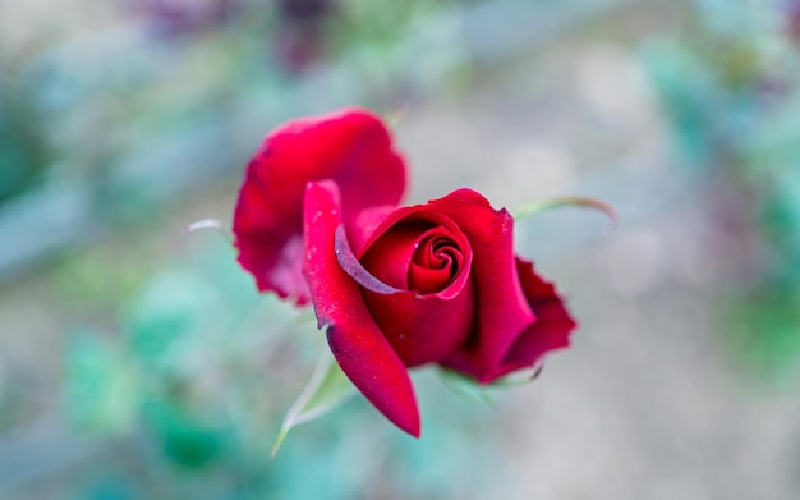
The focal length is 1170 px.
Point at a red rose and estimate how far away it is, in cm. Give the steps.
Pixel: (392, 264)
Edge pixels: (254, 161), (536, 366)
Size in pixels = sqrt((536 - 254)^2 + (366 - 161)^2) = 349 px
True size ≈ 7.1 cm
Distance = focal length * true size / size in pixels = 1170 * 7.1 / 349 = 23.8 cm
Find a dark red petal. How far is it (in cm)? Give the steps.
Pixel: (353, 315)
Edge pixels: (307, 189), (414, 435)
Size in pixels = sqrt((414 - 307)^2 + (435 - 189)^2) = 268 px
True size ≈ 5.3 cm
Distance = focal length * true size / size in pixels = 1170 * 5.3 / 268 = 23.1 cm
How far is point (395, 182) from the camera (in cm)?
27.9
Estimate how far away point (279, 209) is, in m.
0.27
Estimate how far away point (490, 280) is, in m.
0.24
